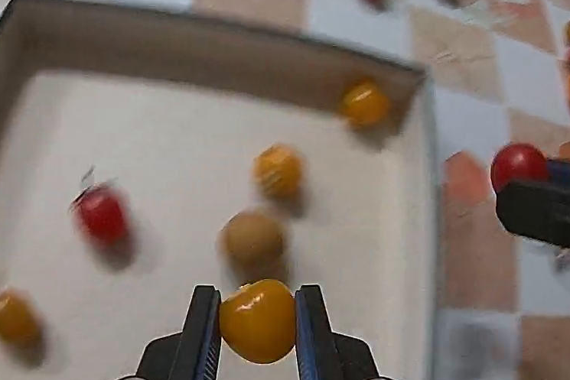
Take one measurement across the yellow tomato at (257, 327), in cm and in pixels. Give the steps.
True size ≈ 2.2 cm
Opposite edges: (257, 281), (257, 364)
Size in the image = 364 − 281 = 83 px
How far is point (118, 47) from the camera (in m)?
0.227
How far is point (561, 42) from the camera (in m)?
0.306
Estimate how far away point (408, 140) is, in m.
0.228
